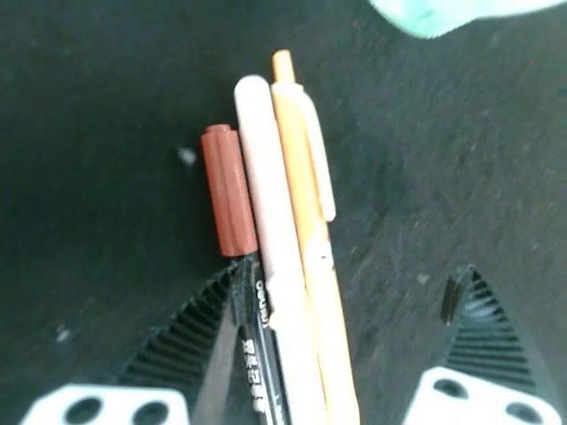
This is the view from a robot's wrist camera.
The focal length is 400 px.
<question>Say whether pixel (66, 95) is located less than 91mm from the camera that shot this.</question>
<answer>no</answer>
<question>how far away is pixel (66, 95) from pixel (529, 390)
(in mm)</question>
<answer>138mm</answer>
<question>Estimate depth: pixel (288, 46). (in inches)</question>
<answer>5.7in</answer>
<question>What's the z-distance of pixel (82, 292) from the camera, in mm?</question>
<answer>119mm</answer>
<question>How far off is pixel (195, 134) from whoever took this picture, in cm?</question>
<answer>13.3cm</answer>
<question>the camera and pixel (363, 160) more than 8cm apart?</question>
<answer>yes</answer>
